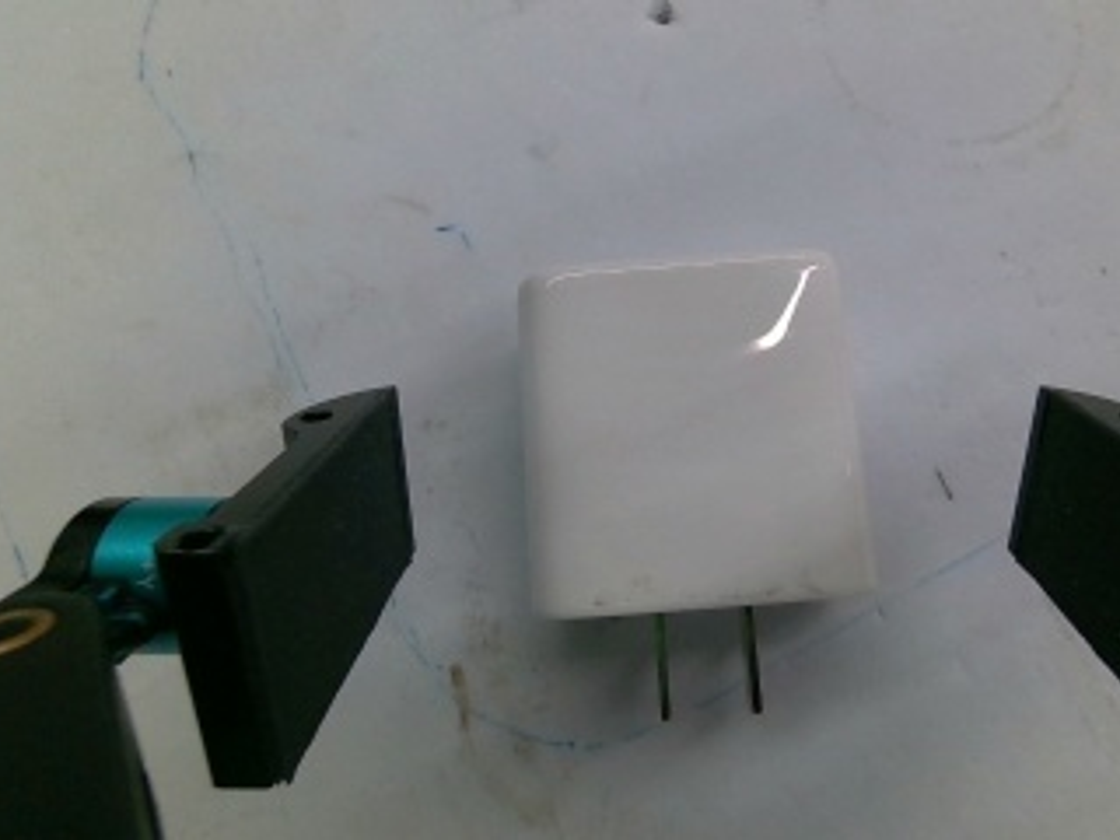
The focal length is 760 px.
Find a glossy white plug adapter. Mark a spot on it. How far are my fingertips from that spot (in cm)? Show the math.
Where the fingertips would meet: at (709, 470), depth ≈ 11.4 cm
Glossy white plug adapter: at (691, 442), depth ≈ 10.2 cm
Ahead = object depth - fingertip depth = 10.2 - 11.4 = -1.2 cm
Right of the fingertips ≈ -0.3 cm
Down from the fingertips ≈ -0.4 cm
Distance = sqrt(ahead^2 + right^2 + down^2) = sqrt((-1.2)^2 + (-0.3)^2 + (-0.4)^2) = 1.3 cm
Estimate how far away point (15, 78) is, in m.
0.142
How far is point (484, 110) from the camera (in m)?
0.140
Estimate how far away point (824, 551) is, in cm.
9.9
